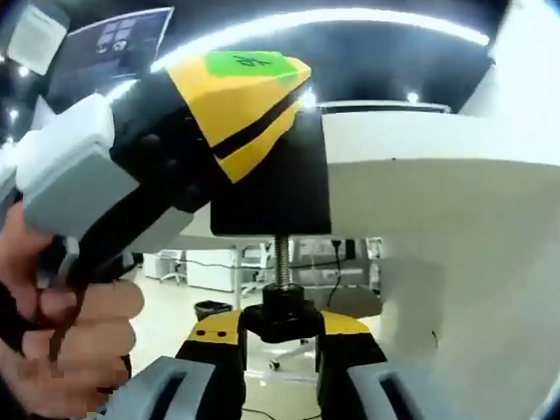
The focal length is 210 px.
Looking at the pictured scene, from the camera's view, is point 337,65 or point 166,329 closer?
point 166,329

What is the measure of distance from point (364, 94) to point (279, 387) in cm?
349.6

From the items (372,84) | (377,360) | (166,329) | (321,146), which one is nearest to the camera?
(377,360)

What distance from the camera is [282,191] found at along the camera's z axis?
0.085 metres

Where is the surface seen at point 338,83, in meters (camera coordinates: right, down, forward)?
(0.832, -1.810, 2.543)

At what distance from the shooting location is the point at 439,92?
2186 mm

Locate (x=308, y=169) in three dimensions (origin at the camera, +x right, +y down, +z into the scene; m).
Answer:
(0.012, -0.017, 0.085)

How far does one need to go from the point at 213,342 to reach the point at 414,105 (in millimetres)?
3619

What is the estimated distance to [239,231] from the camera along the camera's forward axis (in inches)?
3.34

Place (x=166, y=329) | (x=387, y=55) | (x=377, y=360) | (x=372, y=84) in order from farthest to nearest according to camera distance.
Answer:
1. (x=372, y=84)
2. (x=387, y=55)
3. (x=166, y=329)
4. (x=377, y=360)

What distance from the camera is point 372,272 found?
1185mm

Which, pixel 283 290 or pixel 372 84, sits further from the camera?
pixel 372 84

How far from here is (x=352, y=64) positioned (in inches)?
84.54

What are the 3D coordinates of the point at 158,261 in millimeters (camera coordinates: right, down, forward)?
(-2231, 947, 3332)

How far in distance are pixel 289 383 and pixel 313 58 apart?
308.2 centimetres

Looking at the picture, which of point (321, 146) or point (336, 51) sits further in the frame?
point (336, 51)

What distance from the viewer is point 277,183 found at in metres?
0.085

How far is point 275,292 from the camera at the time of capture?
0.313 feet

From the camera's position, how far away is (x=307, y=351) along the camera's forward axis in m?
1.035

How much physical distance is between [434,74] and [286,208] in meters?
3.384

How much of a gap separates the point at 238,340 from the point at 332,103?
3381 mm

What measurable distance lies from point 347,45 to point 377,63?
50.4 centimetres

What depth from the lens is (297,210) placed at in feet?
0.274
